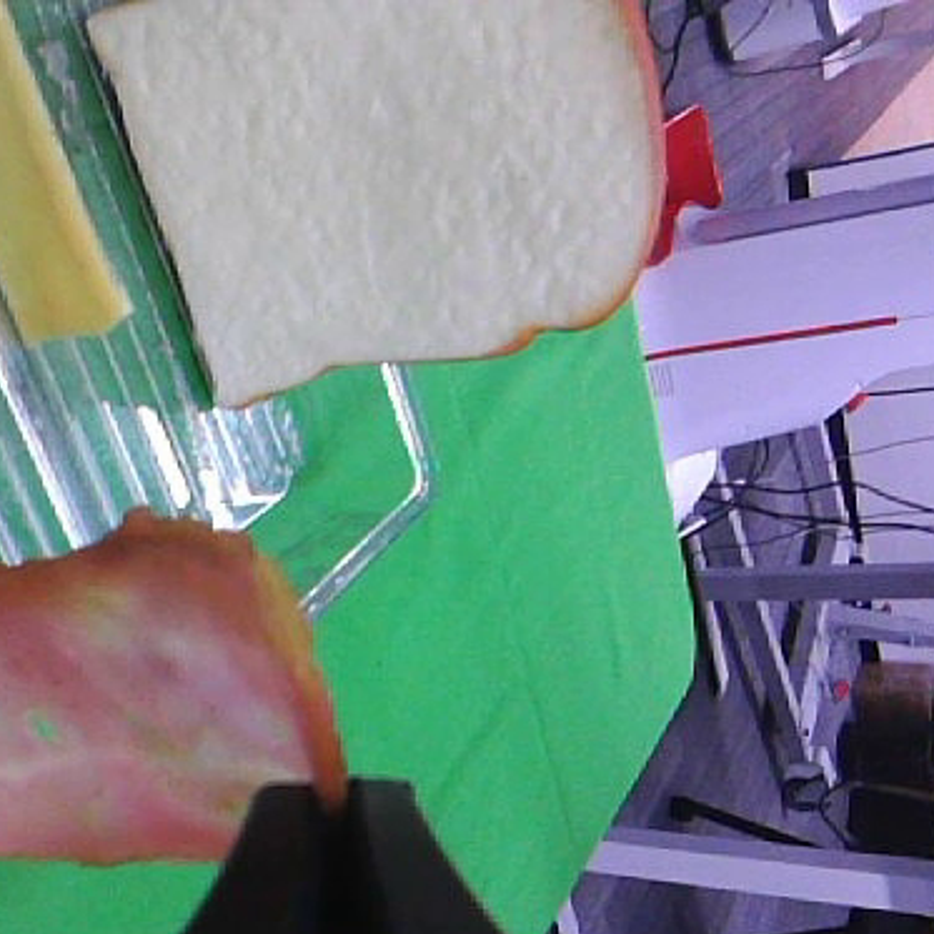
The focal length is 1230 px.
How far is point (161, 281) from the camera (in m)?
0.340
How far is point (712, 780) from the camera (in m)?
2.760
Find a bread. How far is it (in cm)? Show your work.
Location: (409, 181)
Edge pixels: (154, 208), (657, 106)
Apparent size = sqrt((657 - 154)**2 + (208 - 106)**2) = 513 px
Real size ~ 13.1 cm
Depth = focal length * real size / apparent size = 1230 * 13.1 / 513 = 31.4 cm
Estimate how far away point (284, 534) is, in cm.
35.9
